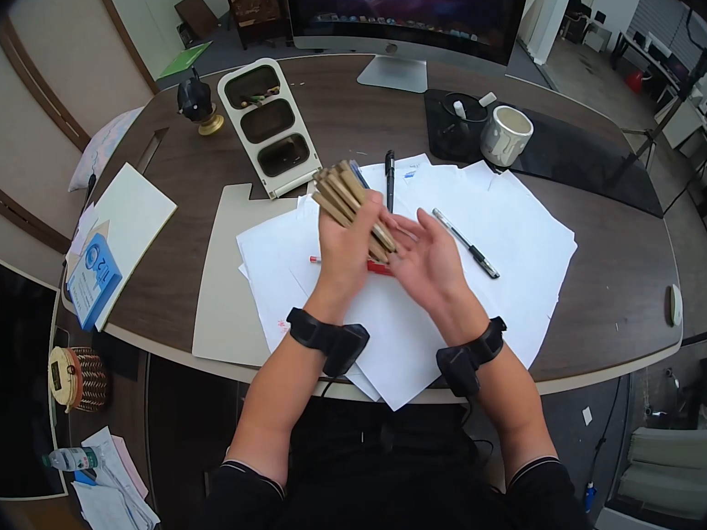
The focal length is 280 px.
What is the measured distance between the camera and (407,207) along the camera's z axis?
0.435 m

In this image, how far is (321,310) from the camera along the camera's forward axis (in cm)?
30.9

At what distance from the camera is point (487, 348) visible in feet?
0.924

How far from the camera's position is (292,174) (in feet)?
1.479

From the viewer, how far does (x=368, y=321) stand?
38.9 cm

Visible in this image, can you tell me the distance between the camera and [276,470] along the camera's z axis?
0.253 m

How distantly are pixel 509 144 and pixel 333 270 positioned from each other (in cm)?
38.8

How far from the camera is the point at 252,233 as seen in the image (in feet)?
1.468

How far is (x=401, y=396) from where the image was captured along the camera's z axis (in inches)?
13.40

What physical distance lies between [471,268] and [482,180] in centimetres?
17.6

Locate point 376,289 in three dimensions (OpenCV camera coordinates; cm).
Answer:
(3.4, 3.6, 41.2)

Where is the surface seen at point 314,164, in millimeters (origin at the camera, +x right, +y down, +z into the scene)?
(-67, -171, 454)

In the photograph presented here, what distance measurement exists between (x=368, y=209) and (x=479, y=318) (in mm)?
173

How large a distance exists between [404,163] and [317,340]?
1.113 ft

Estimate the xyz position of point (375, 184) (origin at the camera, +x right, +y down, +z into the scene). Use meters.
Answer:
(0.037, -0.134, 0.457)

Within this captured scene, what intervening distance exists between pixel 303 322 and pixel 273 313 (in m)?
0.104

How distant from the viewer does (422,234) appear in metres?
0.350
